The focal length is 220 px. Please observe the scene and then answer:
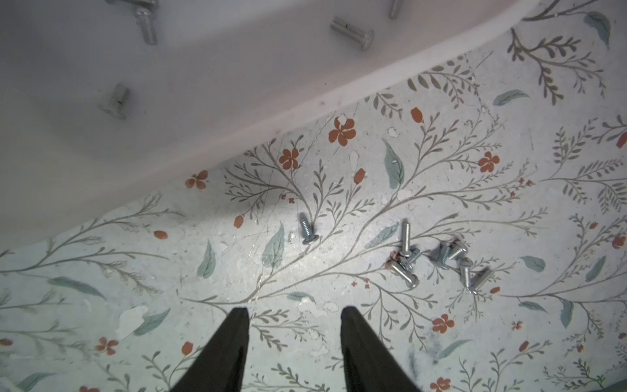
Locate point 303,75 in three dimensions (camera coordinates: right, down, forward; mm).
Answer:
(2, -64, 126)

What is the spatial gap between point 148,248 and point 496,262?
251 millimetres

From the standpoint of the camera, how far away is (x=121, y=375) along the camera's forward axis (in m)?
0.16

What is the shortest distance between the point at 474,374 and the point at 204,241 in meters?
0.26

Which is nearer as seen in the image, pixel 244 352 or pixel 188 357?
pixel 244 352

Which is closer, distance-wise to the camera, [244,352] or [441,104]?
[244,352]

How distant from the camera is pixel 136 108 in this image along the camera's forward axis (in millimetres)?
120

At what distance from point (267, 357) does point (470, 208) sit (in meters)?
0.18

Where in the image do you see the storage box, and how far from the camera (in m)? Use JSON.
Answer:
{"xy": [237, 84], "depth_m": 0.124}

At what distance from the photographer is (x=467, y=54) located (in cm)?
13.0

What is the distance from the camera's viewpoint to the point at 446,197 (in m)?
0.15

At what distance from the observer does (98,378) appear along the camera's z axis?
16.0cm

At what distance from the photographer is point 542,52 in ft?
0.44

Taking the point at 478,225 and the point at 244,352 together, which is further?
the point at 478,225

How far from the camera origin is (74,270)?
0.14 meters

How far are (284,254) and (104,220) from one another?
4.42 inches

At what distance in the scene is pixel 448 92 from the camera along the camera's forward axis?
0.14 metres

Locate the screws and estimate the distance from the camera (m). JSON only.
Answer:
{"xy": [308, 231], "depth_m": 0.149}

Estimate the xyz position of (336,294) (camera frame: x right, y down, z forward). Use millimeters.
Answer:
(27, 69, 163)
